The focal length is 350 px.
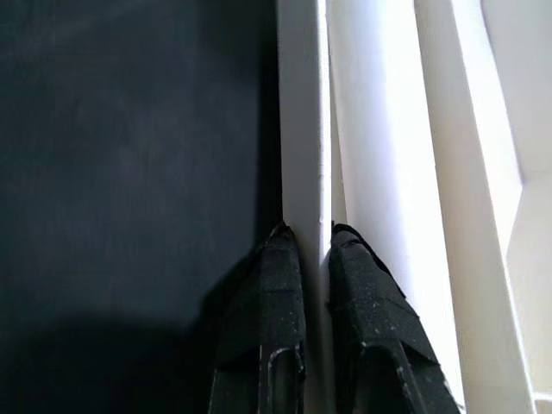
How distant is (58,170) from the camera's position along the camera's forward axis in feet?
0.32

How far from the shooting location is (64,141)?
0.10 m

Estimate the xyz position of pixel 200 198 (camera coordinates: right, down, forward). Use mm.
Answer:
(-23, -1, 106)

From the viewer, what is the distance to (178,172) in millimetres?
113

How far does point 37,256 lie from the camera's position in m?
0.09

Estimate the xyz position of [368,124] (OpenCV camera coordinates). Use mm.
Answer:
(30, -25, 112)

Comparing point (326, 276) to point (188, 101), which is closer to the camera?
point (326, 276)

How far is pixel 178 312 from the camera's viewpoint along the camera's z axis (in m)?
0.09

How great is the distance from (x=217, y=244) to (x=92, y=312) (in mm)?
36

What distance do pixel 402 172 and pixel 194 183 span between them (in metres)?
0.07

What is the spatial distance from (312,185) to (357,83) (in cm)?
4.6

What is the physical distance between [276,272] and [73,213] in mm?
63

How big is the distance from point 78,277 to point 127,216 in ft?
0.07

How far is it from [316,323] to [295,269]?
0.01 metres

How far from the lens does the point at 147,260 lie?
0.10m

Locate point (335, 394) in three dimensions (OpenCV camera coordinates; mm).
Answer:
(13, 42, 75)

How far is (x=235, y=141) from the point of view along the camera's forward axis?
0.12 metres

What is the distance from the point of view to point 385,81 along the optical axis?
0.12 metres

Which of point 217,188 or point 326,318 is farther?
point 217,188

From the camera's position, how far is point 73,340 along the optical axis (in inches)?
3.28
